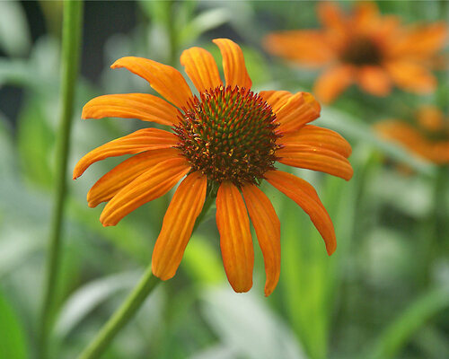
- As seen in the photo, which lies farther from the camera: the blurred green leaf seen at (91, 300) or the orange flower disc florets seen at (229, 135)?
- I'd go with the blurred green leaf.
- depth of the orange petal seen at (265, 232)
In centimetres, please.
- About 20.4 cm from the camera.
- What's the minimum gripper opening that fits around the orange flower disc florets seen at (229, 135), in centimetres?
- About 3.0 cm across.
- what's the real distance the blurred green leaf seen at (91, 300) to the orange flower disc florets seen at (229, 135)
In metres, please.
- That's roughly 0.103 m.
